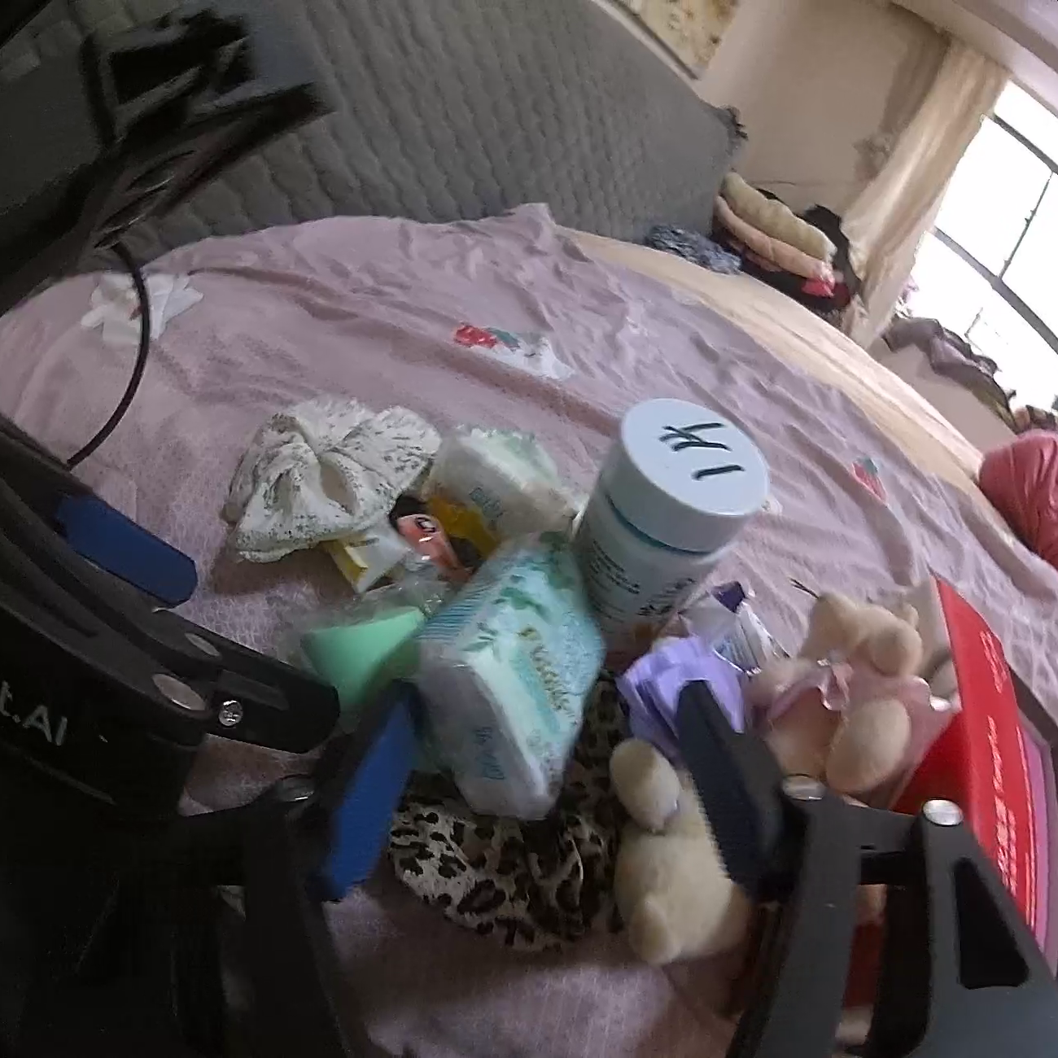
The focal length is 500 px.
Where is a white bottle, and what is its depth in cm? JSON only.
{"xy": [668, 513], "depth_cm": 13.3}
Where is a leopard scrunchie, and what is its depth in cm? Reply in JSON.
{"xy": [513, 863], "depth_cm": 11.4}
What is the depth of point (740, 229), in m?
1.506
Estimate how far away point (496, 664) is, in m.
0.112
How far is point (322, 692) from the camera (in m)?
0.104
